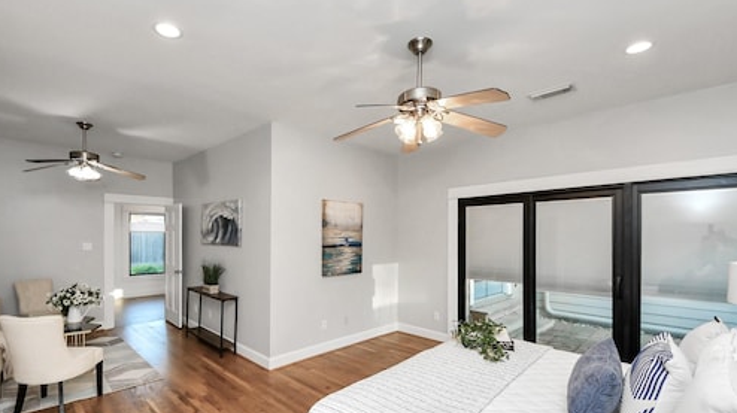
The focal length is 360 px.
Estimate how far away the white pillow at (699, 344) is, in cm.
199.7
